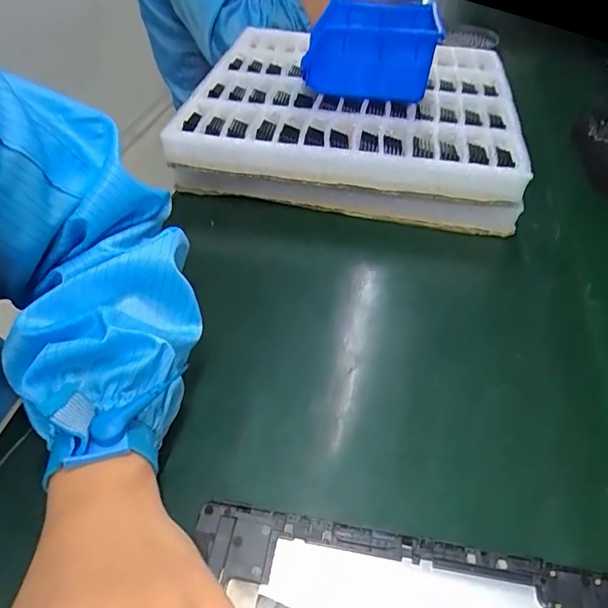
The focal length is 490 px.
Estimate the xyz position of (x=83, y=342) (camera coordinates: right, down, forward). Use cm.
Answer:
(-11.2, 1.9, 24.8)

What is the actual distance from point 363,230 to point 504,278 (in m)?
0.149

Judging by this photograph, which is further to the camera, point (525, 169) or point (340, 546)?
point (525, 169)

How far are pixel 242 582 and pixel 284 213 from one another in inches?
12.89

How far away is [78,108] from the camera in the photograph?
30.9 centimetres

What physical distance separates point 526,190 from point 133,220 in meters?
0.318

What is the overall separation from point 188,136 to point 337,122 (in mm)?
142

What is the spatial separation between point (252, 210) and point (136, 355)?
0.258 metres

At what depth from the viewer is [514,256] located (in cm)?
47.0

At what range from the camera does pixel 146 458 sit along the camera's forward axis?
9.73 inches

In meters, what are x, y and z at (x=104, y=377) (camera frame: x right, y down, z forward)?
(-0.103, 0.038, 0.253)

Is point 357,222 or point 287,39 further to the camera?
point 287,39

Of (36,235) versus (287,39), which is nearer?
(36,235)

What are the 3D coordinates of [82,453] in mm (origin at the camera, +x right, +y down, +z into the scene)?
(-104, 71, 229)

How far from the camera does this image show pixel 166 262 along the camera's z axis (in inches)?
11.60

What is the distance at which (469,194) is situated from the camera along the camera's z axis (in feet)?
1.394

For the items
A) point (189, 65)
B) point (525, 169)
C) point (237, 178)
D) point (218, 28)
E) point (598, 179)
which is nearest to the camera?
point (525, 169)

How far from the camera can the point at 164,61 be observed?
901 millimetres

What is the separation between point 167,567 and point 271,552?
6.2 centimetres

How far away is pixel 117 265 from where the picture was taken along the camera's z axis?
0.927ft

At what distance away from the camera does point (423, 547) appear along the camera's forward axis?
0.831ft

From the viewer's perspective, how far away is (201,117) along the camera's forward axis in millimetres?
476

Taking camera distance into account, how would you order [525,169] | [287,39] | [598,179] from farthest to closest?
1. [287,39]
2. [598,179]
3. [525,169]
